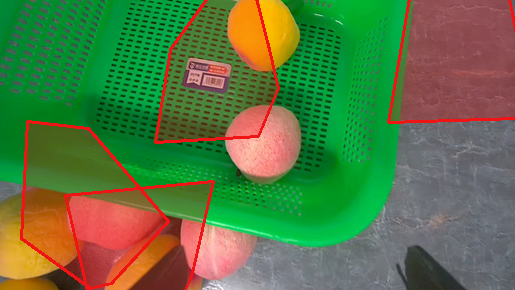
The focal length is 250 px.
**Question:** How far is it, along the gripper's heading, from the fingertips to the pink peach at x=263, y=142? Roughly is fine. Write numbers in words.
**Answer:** Five inches

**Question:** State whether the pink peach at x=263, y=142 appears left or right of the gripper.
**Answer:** Left

